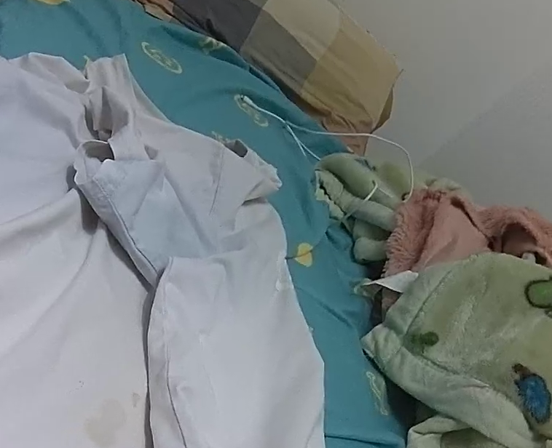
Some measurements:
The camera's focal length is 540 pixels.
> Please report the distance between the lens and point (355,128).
about 1217 mm
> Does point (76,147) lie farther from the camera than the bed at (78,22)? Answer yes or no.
no
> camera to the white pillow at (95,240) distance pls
no white pillow in view
